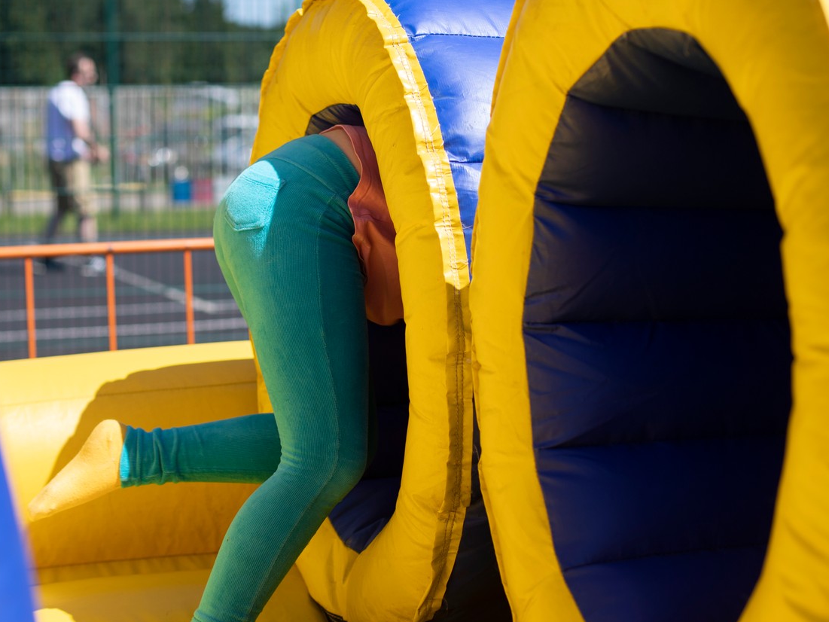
Input: how wide the yellow sock at x=83, y=474 is?
a. 0.08 m
b. 0.17 m
Output: a.
Input: How far off is the yellow inflatable tube at x=432, y=209 from the dark tunnel opening at x=656, y=352?
a. 3.23 m
b. 1.59 m
c. 0.78 m
d. 0.39 m
Output: d.
